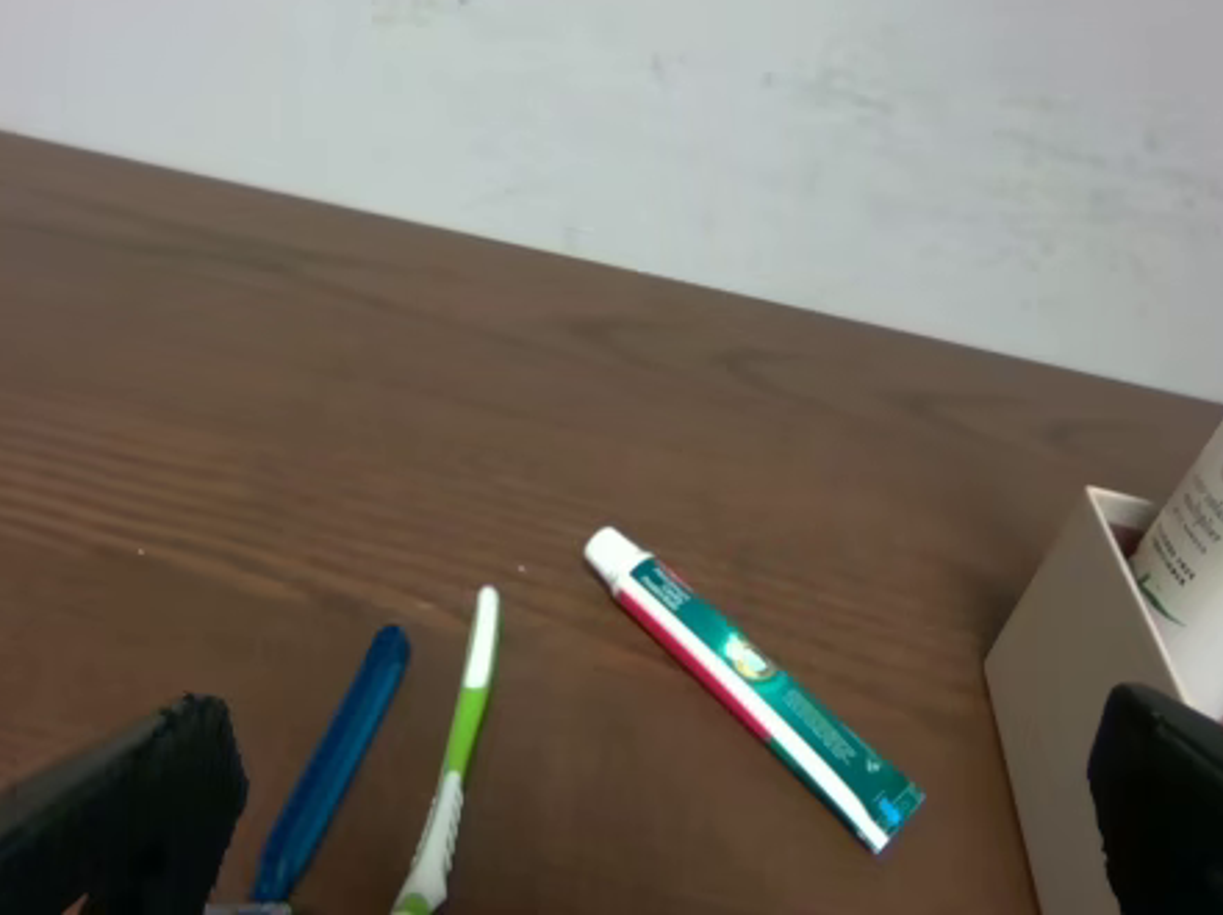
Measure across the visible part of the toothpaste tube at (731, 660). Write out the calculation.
Actual size: about 14.4 cm
Endpoints: (599, 531), (899, 823)
Size in pixels = sqrt((899 - 599)^2 + (823 - 531)^2) = 419 px
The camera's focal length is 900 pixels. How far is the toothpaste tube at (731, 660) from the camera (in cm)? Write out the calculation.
Depth = focal length * actual size / size in pixels = 900 * 14.4 / 419 = 30.9 cm
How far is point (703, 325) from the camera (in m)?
0.563
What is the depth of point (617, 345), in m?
0.520
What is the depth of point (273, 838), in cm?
23.6
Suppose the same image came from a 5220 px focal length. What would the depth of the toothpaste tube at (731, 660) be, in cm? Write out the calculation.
Depth = focal length * actual size / size in pixels = 5220 * 14.4 / 419 = 179.4 cm
